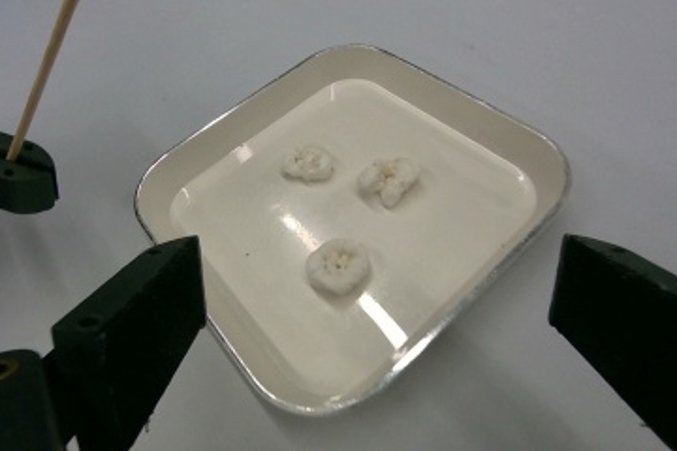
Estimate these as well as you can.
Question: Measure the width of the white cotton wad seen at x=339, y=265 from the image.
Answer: Roughly 2.4 cm.

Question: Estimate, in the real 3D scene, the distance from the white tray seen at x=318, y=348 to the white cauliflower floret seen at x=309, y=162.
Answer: Roughly 8.7 cm.

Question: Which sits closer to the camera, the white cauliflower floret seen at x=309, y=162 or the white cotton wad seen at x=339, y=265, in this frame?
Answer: The white cotton wad.

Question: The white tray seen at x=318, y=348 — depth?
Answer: Roughly 15.2 cm.

